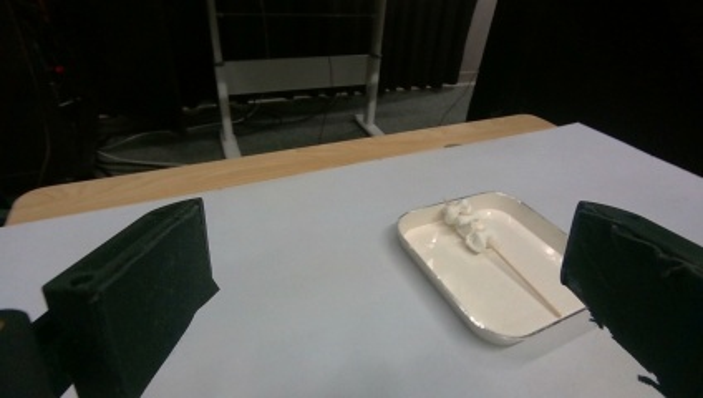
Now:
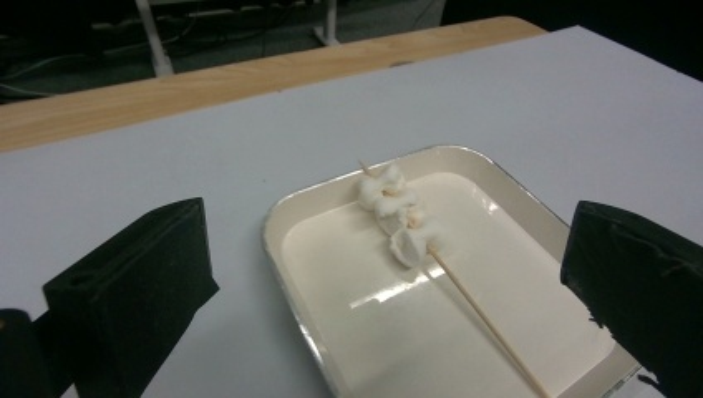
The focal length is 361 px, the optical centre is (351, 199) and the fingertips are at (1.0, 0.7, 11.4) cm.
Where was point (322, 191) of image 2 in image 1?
[424, 212]
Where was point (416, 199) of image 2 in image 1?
[479, 218]
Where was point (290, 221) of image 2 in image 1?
[407, 227]
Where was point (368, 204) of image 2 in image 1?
[451, 220]
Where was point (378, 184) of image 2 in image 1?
[457, 209]
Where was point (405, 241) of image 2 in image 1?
[475, 237]
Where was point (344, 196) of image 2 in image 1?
[434, 218]
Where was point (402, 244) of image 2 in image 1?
[473, 239]
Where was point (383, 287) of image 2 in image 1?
[463, 261]
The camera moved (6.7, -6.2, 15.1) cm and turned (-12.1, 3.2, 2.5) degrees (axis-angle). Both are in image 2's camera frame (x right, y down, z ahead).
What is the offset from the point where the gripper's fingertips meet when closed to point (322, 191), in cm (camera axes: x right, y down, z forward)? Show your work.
In image 1: (424, 212)
Lens distortion: small
With the camera's turn undone = (424, 212) rotated by (12.1, -3.2, -2.5) degrees = (403, 133)
Disparity in x = 403 - 322 = 81 px
Pixels from centre = 403 - 351 = 52 px
Depth = (focal length * move right - pixels from centre * move ahead) / disparity = (361 * 6.7 - 52 * 15.1) / 81 = (2418.7 - 785.2) / 81 = 1633.5 / 81 = 20.2 cm
Right of the camera = (x - centre x) * depth / focal length = (322 - 351) * 20.2 / 361 = -1.6 cm
Down from the camera = (y - centre y) * depth / focal length = (191 - 199) * 20.2 / 361 = -0.4 cm
Offset = (right, down, depth) - fingertips = (-1.6, -0.4, 20.2) - (1.0, 0.7, 11.4) = (-2.6, -1.1, 8.8) cm
Is that point where the fingertips would close? no
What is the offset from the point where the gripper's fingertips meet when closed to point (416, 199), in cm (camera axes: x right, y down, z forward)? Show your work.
In image 1: (479, 218)
Lens distortion: small
With the camera's turn undone = (479, 218) rotated by (12.1, -3.2, -2.5) degrees = (457, 136)
Disparity in y = 136 - 199 = -63 px
Pixels from centre = 136 - 199 = -63 px
Depth = (focal length * move down - pixels from centre * move ahead) / disparity = (361 * (-6.2) - (-63) * 15.1) / (-63) = (-2238.2 - (-951.3)) / (-63) = -1286.9 / (-63) = 20.4 cm
Right of the camera = (x - centre x) * depth / focal length = (416 - 351) * 20.4 / 361 = 3.7 cm
Down from the camera = (y - centre y) * depth / focal length = (199 - 199) * 20.4 / 361 = 0.0 cm
Offset = (right, down, depth) - fingertips = (3.7, 0.0, 20.4) - (1.0, 0.7, 11.4) = (2.7, -0.7, 9.0) cm
Is that point where the fingertips would close? no
